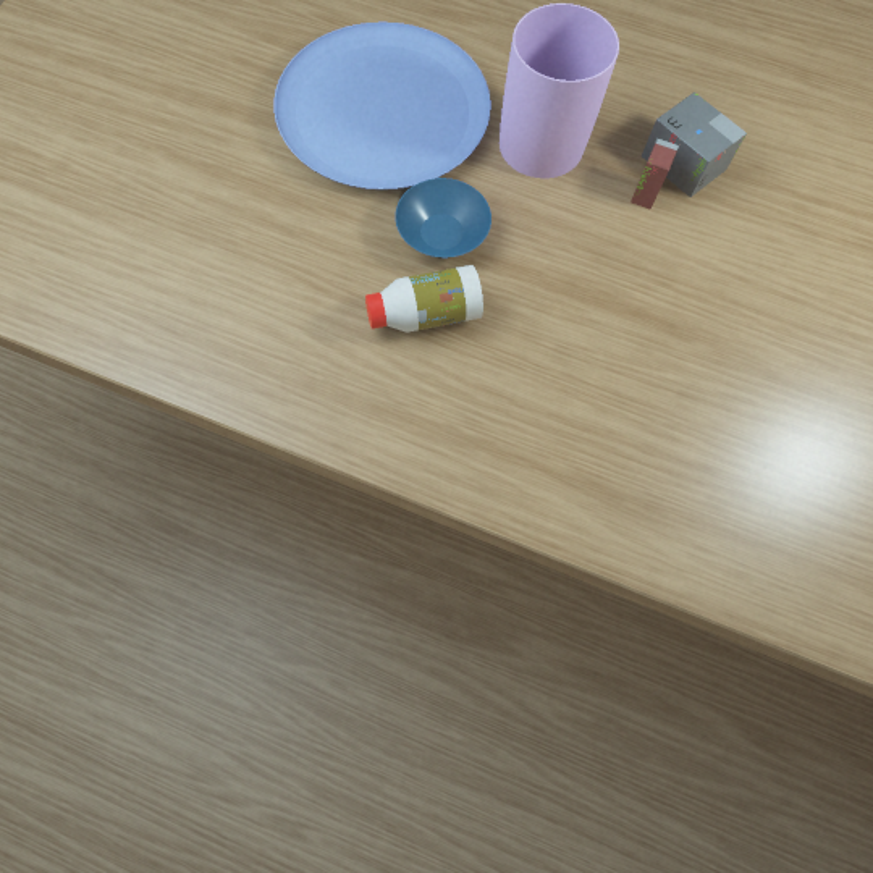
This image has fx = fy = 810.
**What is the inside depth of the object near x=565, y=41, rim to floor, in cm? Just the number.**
12

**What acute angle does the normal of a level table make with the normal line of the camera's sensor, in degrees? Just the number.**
22

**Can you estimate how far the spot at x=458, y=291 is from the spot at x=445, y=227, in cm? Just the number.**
11

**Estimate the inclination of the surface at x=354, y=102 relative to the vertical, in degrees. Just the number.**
90

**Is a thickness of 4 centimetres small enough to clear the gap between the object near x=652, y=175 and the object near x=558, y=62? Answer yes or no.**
yes

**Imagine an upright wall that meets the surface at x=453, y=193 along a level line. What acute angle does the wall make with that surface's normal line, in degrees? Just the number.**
45

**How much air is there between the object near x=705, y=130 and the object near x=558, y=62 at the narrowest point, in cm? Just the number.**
5

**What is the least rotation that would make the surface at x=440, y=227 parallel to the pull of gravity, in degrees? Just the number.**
90

